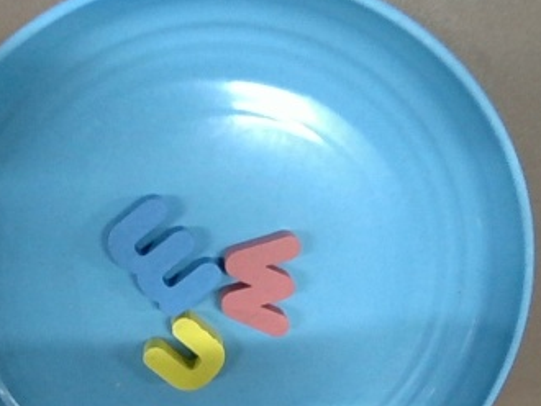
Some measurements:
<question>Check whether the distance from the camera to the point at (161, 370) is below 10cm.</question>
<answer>No</answer>
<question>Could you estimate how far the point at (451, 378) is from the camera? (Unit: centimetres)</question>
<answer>About 22.0cm.</answer>
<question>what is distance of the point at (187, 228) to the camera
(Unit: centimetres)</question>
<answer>20.5cm or so.</answer>
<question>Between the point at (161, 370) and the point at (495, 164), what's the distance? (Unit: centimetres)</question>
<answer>I get 12.5cm.</answer>
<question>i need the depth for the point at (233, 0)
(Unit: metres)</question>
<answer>It's about 0.183m away.</answer>
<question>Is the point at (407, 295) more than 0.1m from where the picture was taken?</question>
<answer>Yes</answer>
